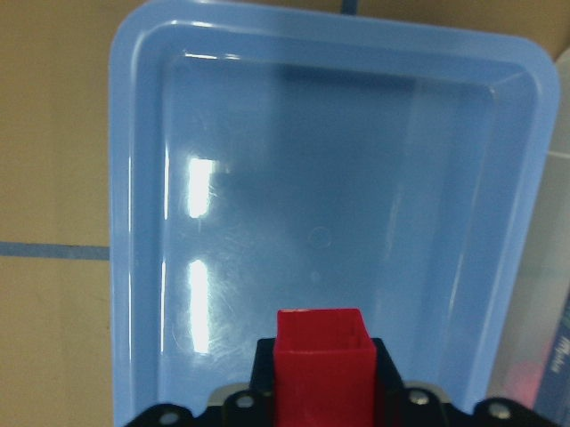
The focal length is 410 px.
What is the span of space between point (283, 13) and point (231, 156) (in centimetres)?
9.5

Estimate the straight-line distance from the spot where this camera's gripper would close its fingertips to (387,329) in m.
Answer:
0.178

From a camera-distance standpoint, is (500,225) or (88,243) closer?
(500,225)

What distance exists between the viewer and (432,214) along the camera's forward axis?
299 millimetres

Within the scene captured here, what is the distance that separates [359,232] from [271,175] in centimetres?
7.6

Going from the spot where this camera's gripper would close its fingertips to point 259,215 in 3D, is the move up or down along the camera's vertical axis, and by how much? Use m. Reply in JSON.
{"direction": "up", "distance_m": 0.057}

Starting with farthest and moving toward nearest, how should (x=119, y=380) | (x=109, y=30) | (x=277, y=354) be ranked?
(x=119, y=380), (x=109, y=30), (x=277, y=354)

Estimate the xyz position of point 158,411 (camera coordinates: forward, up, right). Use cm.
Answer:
(10.5, -5.0, -3.3)

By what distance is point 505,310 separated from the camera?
27.0 centimetres

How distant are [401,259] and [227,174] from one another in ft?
0.468

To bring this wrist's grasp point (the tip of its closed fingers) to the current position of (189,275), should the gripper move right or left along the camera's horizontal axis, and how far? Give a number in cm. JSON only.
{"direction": "left", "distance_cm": 8.3}

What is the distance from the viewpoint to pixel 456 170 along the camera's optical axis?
288 millimetres

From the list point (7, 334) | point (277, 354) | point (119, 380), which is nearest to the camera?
point (277, 354)

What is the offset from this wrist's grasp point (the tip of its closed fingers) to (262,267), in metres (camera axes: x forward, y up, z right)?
(0.135, 0.020, -0.030)

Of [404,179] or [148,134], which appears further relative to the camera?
[404,179]

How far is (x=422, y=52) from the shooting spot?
240 millimetres

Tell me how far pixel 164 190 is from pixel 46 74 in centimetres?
10.3

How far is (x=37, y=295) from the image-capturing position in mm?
301

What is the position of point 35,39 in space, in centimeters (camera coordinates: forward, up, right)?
(25.6, 11.0, -15.7)

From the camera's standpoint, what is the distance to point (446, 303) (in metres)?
0.307

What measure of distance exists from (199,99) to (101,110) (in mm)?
65

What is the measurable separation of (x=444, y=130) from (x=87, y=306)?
286mm

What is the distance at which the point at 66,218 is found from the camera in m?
0.288

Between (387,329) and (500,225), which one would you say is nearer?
(500,225)

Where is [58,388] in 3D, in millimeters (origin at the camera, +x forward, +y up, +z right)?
(321, -135, -179)

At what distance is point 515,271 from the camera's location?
26.2 centimetres

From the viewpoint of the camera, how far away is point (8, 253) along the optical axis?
291 mm
